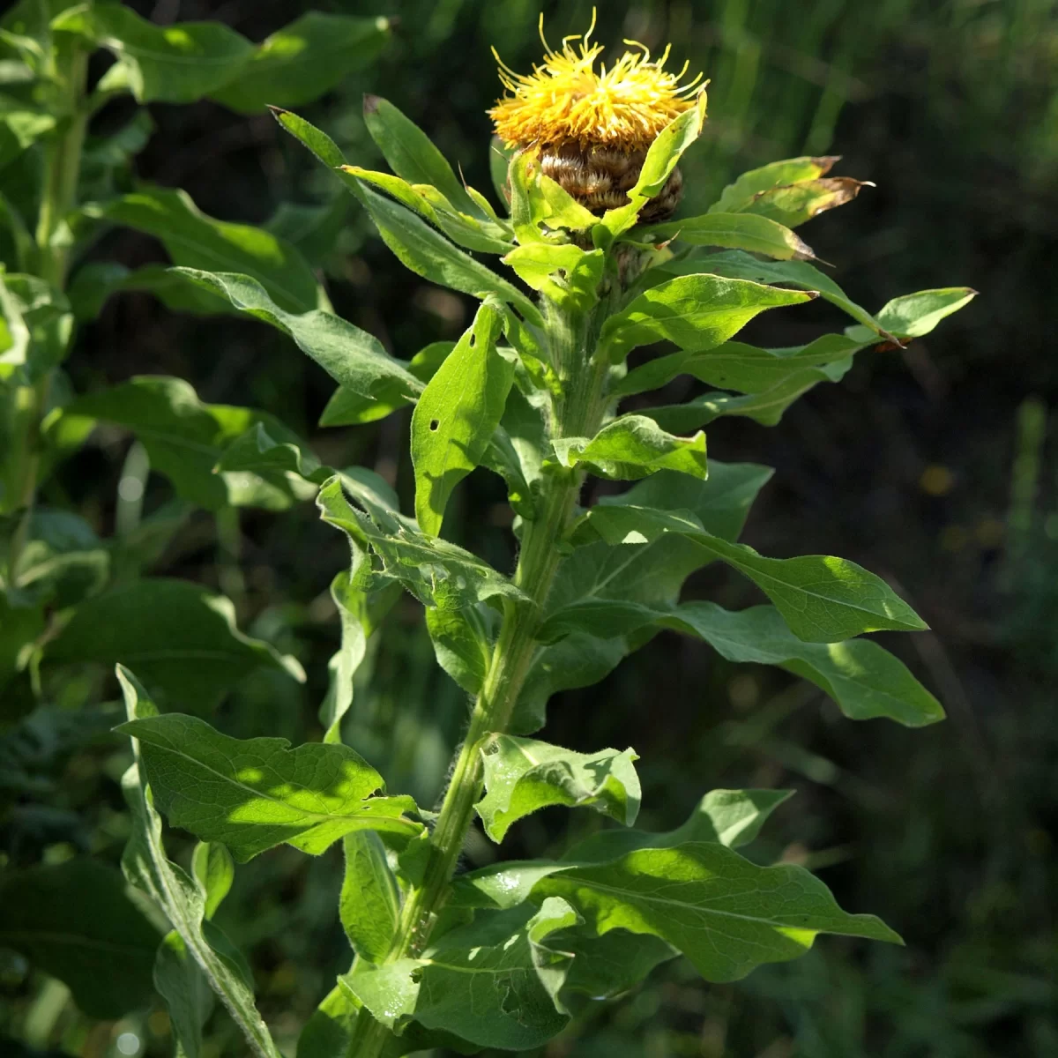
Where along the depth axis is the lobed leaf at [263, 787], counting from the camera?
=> ~0.516 m
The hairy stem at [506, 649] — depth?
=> ~0.554 m
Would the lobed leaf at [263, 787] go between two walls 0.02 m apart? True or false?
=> false
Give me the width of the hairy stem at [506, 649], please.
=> ~0.011 m
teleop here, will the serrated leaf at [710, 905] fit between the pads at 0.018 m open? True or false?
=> false
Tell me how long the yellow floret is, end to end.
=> ~0.059 m
